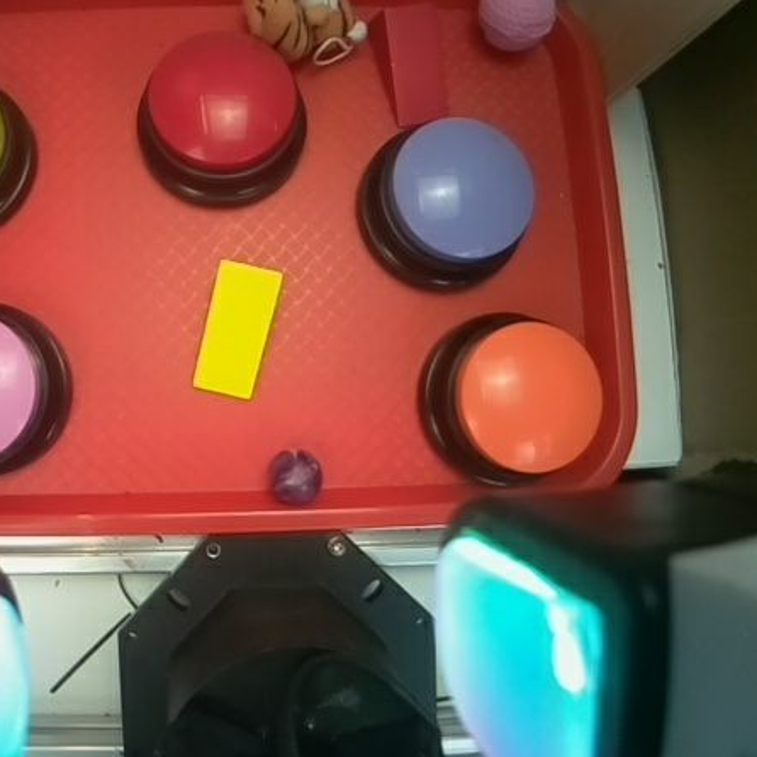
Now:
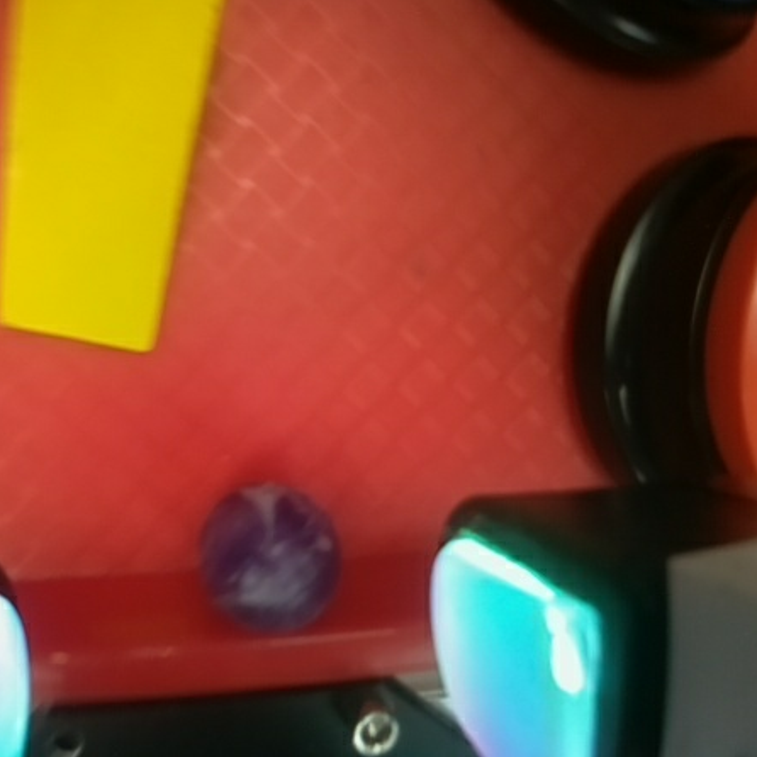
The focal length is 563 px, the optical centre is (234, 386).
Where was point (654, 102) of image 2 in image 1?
[453, 302]
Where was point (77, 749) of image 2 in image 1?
[218, 552]
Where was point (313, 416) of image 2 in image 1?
[312, 426]
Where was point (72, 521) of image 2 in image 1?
[215, 466]
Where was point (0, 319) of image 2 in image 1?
[195, 384]
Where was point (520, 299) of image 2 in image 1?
[395, 382]
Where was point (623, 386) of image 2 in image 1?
[432, 415]
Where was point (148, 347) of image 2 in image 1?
[249, 397]
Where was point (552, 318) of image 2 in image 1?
[409, 389]
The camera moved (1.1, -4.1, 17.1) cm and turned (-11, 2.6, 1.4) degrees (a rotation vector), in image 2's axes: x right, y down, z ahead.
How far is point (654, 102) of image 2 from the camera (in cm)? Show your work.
Same point in image 1: (453, 302)
Lens distortion: too large to triangulate
Estimated depth: about 10.9 cm
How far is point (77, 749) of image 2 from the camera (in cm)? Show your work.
Same point in image 1: (218, 552)
Lens distortion: too large to triangulate
Estimated depth: about 10.1 cm
